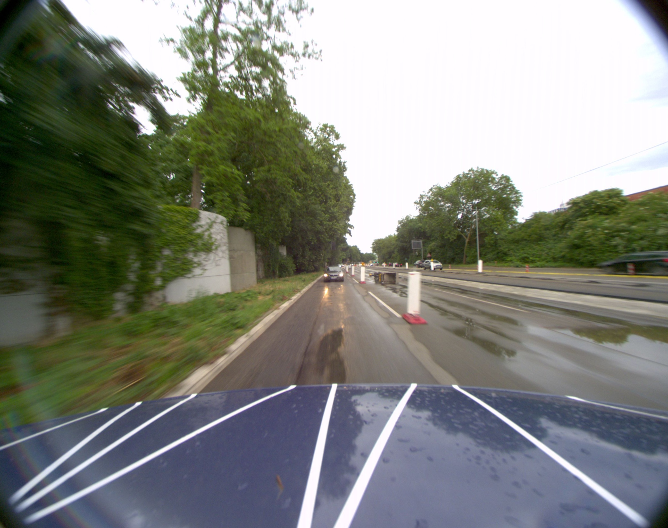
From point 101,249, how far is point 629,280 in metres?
24.0

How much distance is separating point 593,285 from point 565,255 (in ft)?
67.8

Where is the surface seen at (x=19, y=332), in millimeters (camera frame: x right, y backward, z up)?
(-6195, -4602, -1300)

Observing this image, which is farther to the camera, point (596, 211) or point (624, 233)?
point (596, 211)

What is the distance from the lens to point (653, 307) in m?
6.69

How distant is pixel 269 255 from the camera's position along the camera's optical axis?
963 inches

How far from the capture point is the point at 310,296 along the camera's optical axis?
40.3 ft

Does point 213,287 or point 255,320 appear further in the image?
point 213,287

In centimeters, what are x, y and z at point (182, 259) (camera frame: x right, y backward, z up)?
(-646, -992, 29)

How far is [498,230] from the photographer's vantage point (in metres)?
37.1

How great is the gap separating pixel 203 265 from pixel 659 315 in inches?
593

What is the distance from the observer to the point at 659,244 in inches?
700

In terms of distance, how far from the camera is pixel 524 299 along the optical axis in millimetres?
9010

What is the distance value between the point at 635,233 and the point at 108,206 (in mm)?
32367

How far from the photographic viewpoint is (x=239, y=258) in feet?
50.0

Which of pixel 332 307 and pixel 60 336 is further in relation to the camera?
pixel 332 307

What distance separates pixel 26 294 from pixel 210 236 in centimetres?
657

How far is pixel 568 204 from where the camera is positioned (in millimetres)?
27404

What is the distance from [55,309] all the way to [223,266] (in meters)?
6.99

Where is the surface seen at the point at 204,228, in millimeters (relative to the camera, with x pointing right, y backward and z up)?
(-5980, -10738, 1723)

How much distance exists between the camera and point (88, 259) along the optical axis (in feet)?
24.8

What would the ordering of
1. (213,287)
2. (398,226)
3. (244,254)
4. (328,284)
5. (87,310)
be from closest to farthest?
(87,310)
(213,287)
(244,254)
(328,284)
(398,226)

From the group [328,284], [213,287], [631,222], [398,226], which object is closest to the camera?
[213,287]
